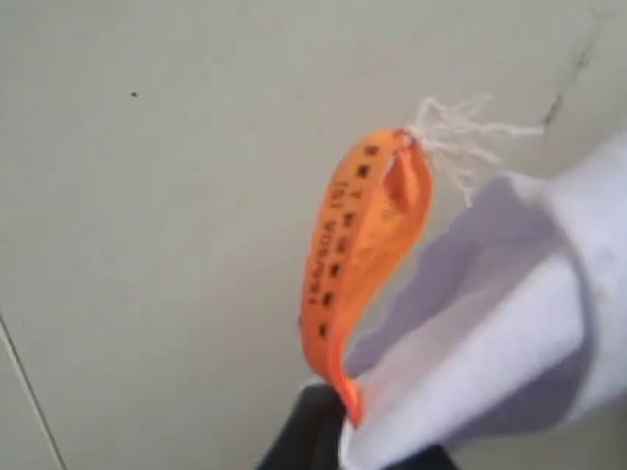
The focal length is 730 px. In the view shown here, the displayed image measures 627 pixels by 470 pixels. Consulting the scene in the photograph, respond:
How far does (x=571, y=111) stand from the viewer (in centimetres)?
32.9

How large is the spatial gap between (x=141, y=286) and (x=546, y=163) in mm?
241

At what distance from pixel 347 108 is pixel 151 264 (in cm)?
14.9

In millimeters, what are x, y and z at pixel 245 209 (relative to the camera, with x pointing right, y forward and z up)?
(-38, 406, 14)

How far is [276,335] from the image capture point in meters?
0.394

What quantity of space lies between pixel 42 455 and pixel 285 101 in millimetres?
273

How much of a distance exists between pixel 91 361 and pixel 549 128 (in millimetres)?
299

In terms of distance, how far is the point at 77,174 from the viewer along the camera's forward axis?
45.9 cm

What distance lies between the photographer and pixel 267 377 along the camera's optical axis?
396mm

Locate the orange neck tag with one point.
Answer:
(362, 242)

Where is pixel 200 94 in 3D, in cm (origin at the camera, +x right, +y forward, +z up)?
(-6.4, 42.1, 8.0)

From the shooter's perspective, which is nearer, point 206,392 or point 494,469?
point 494,469

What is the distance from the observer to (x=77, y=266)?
45.8 centimetres

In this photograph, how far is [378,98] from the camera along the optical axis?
0.372m

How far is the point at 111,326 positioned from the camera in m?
0.445

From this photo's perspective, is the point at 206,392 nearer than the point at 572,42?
No

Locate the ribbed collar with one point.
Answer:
[592,309]

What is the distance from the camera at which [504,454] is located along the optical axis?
0.339 metres
